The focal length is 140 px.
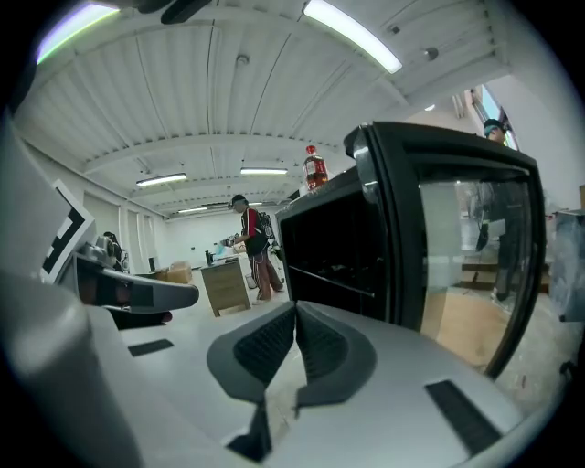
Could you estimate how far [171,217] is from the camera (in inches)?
165.50

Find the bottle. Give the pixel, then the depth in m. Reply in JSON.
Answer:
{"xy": [315, 168], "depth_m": 0.326}

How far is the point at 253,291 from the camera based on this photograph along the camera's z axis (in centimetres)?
238.3

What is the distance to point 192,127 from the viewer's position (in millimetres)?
1520

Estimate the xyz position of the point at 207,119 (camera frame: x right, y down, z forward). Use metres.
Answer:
(-1.286, -1.693, 1.486)

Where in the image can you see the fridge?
[334,246]

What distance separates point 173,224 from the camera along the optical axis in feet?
13.94

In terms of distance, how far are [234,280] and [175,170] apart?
2956mm

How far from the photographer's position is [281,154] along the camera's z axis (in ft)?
9.95

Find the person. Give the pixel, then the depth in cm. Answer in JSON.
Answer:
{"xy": [249, 242], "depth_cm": 188.6}

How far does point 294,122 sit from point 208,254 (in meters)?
2.53

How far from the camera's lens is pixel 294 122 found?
2.01 metres

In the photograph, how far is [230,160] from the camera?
276.2 cm

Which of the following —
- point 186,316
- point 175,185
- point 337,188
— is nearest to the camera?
point 337,188

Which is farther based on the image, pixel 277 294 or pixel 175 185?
pixel 175 185

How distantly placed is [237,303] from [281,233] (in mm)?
1483

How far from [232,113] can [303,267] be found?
2.38 metres

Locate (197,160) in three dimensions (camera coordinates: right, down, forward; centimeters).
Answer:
(-206.0, -155.9, 237.2)

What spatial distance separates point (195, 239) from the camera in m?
4.55

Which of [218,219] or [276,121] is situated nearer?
[276,121]
